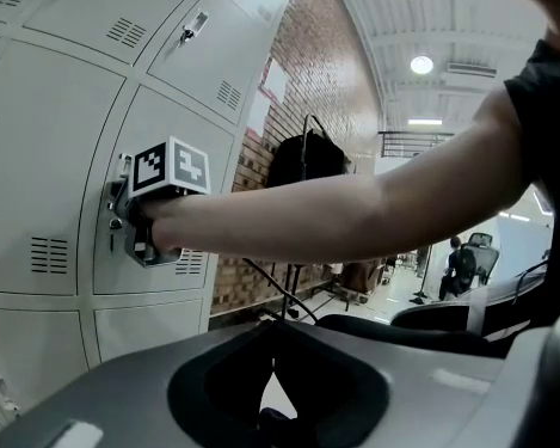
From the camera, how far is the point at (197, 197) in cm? 17.3cm
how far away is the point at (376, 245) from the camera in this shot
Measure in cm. 14.3cm
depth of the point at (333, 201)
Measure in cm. 14.5cm
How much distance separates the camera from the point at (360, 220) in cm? 14.0cm
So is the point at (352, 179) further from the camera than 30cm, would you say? no
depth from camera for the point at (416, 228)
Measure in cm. 12.9cm
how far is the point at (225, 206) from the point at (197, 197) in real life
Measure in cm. 3.6cm
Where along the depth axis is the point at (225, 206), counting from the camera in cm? 16.2cm
